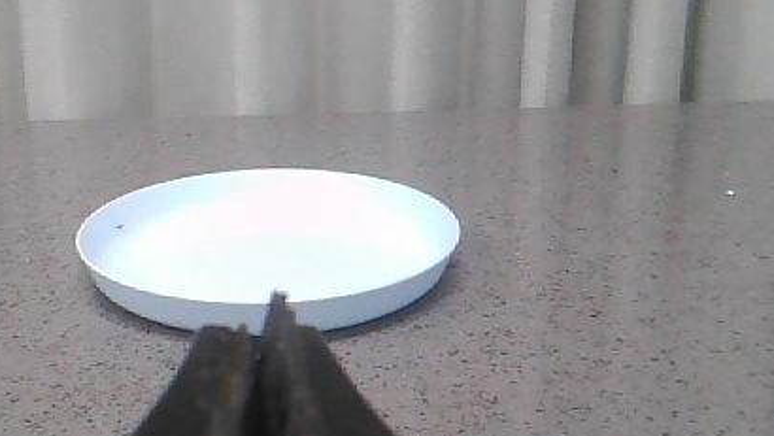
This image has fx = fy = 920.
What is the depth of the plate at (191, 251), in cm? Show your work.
Real span ≈ 17.6 cm
Edges: (80, 254), (457, 244)
Apparent span = √((457 − 80)² + (254 − 244)²) = 377 px
Distance = focal length × real span ÷ apparent span = 920 × 17.6 ÷ 377 = 42.9 cm
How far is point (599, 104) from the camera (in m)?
0.795
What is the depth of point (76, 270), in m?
0.456
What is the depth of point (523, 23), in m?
0.767
